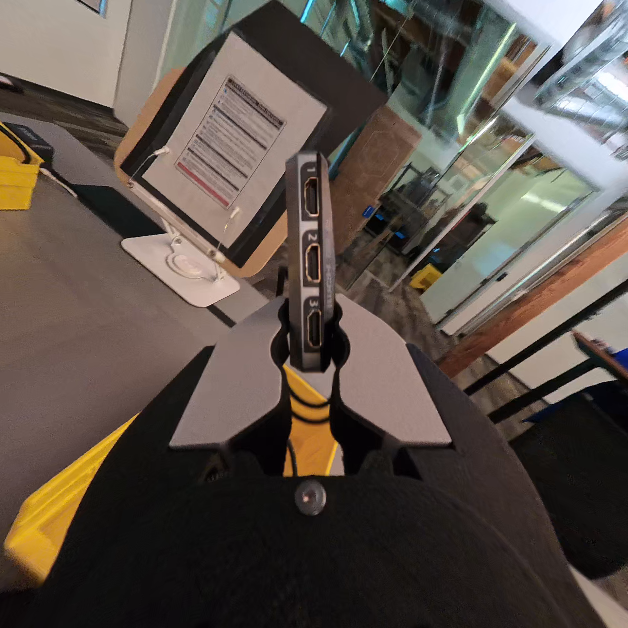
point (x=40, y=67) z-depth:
219.2 centimeters
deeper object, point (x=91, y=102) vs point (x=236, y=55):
point (x=91, y=102)
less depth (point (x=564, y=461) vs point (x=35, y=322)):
point (x=35, y=322)
